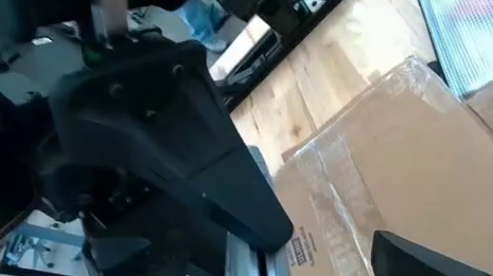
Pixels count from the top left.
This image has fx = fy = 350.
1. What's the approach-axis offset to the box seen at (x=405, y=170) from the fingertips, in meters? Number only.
0.128
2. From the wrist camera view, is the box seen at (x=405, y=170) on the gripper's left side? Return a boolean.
False
